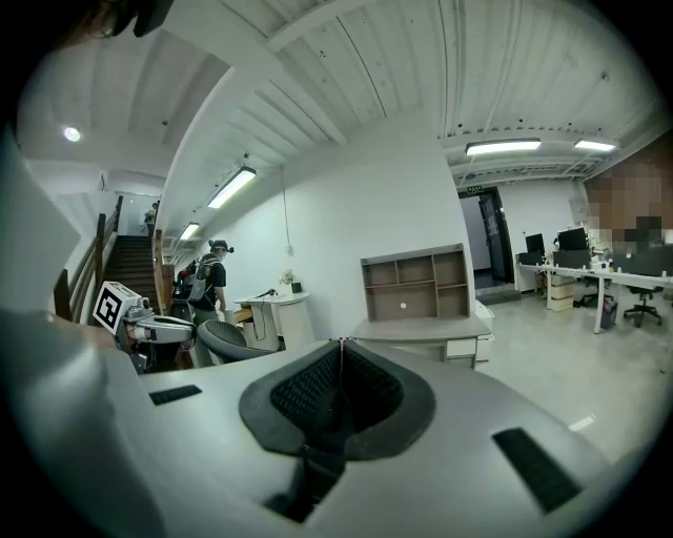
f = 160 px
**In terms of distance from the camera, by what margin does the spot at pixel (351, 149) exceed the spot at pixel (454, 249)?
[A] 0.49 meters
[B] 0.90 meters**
A

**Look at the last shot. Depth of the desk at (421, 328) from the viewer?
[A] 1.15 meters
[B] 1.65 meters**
A

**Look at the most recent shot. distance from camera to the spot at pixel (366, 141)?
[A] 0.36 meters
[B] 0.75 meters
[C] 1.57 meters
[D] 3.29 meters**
C

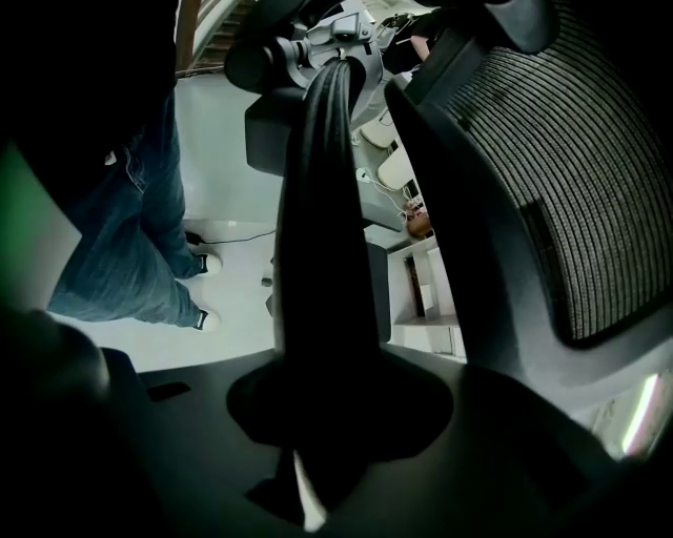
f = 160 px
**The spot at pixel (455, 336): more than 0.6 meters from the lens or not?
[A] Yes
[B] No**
A

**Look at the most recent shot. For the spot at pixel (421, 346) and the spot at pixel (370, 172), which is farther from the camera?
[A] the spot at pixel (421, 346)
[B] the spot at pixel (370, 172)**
B

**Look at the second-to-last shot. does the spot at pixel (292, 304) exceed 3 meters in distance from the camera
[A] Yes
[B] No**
B

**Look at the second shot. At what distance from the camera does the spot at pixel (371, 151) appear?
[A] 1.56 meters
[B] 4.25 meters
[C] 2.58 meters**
A

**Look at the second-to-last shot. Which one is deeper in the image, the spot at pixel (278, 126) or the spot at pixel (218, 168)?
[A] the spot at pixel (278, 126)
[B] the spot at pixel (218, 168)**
B

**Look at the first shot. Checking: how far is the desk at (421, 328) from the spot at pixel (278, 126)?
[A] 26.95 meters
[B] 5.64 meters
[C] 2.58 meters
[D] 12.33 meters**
C

